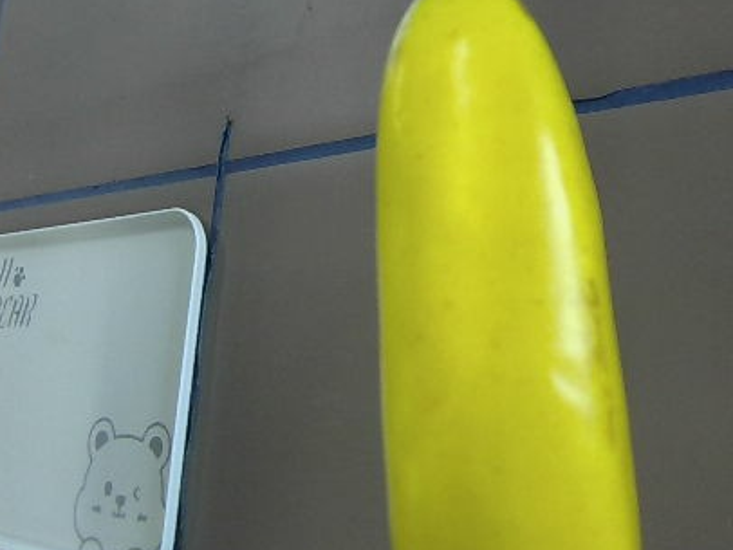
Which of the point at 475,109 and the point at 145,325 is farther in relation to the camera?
the point at 145,325

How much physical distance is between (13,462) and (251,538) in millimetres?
295

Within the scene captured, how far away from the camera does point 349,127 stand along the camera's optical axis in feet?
1.81

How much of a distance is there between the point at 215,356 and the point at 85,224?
20.8 centimetres

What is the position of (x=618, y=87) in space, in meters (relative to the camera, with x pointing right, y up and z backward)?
(0.133, 0.099, -0.426)

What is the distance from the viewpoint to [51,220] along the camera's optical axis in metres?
0.78

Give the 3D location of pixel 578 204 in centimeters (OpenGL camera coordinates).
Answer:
(3.5, 1.2, -13.5)

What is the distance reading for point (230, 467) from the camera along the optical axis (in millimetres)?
574

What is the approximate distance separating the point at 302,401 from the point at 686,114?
29.2 cm

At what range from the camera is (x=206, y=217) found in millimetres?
636

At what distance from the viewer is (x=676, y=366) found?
38.6cm

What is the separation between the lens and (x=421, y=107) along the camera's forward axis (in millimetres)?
144

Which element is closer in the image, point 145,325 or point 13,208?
point 145,325

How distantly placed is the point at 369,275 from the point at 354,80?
136mm

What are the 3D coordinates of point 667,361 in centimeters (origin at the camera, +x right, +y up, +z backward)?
(14.3, -4.2, -38.9)

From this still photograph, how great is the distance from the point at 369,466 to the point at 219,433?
135 millimetres

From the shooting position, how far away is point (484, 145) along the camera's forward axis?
0.446ft

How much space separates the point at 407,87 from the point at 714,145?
28.9 centimetres

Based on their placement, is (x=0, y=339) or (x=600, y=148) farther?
(x=0, y=339)

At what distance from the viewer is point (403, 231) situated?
139 mm

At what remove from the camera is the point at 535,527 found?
4.71 inches

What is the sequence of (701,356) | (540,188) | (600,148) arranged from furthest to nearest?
(600,148) > (701,356) > (540,188)

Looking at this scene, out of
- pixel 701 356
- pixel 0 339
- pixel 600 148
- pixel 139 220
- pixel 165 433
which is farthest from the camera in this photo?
pixel 0 339
